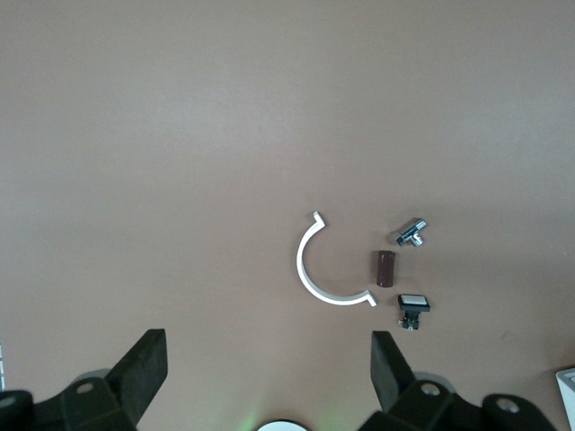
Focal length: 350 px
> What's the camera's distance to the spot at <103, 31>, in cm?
61.4 cm.
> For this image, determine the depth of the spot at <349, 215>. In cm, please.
62.3 cm.
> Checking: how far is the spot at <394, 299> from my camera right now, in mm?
641 mm.
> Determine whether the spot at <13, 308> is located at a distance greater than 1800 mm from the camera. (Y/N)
N.
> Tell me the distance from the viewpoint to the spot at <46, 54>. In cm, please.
63.3 cm.
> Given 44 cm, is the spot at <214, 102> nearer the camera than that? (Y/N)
N.
